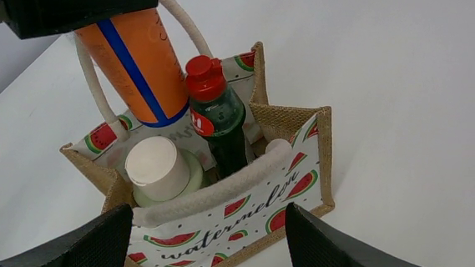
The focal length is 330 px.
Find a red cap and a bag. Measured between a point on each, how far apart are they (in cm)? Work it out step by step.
Red cap: pixel (204, 80), depth ≈ 24.9 cm
Bag: pixel (192, 237), depth ≈ 26.7 cm
Offset across the image ≈ 12.4 cm
Depth offset = 26.7 - 24.9 = 1.8 cm
Total distance = sqrt(offset across the image^2 + depth offset^2) = sqrt(12.4^2 + 1.8^2) = 12.5 cm
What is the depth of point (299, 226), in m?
0.130
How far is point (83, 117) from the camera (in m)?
0.555
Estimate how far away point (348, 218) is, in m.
0.349
